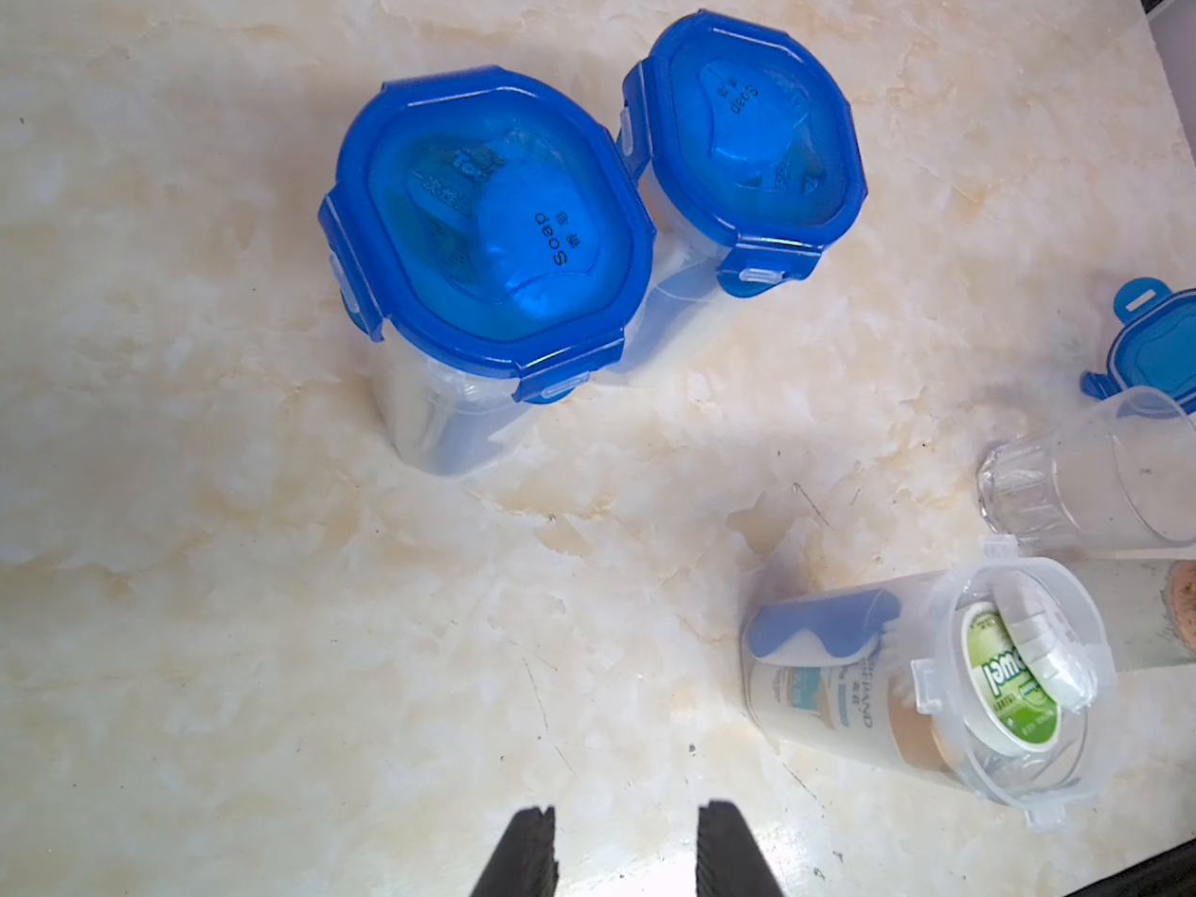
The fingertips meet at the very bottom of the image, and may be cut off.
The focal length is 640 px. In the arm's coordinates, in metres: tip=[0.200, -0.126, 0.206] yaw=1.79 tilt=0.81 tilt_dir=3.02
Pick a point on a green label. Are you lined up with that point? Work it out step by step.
Green label: pixel (1019, 704)
Where the gripper would land if lowered vertically: (468, 737)
Offset right in the image ≈ 0.155 m
Offset up in the image ≈ 0.016 m
Image right, in the arm's axes = (cos(yaw), sin(yaw)) = (cos(1.79), sin(1.79)) = (-0.217, 0.976)
Image up, in the arm's axes = (-sin(yaw), cos(yaw)) = (-0.976, -0.217)
Move = offset right × image right + offset up × image up = 0.155 × (-0.217, 0.976) + 0.016 × (-0.976, -0.217) = (-0.049, 0.148) m
New position = tip + move = (0.200, -0.126) + (-0.049, 0.148) = (0.151, 0.022) m
Length of the move = √((-0.049)² + 0.148²) = 0.156 m
Lined up (within 0.02 m)? 0.156 ≥ 0.02, so no
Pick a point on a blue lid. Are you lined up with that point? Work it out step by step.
Blue lid: pixel (489, 230)
Where the gripper would land if lowered vertically: (468, 737)
Offset right in the image ≈ -0.020 m (measured in the arm's xy plane; from this camera angle, the point appears right of the landing spot)
Offset up in the image ≈ 0.128 m
Image right, in the arm's axes = (cos(yaw), sin(yaw)) = (cos(1.79), sin(1.79)) = (-0.217, 0.976)
Image up, in the arm's axes = (-sin(yaw), cos(yaw)) = (-0.976, -0.217)
Move = offset right × image right + offset up × image up = -0.020 × (-0.217, 0.976) + 0.128 × (-0.976, -0.217) = (-0.121, -0.047) m
New position = tip + move = (0.200, -0.126) + (-0.121, -0.047) = (0.079, -0.173) m
Length of the move = √((-0.121)² + (-0.047)²) = 0.130 m
Lined up (within 0.02 m)? 0.130 ≥ 0.02, so no
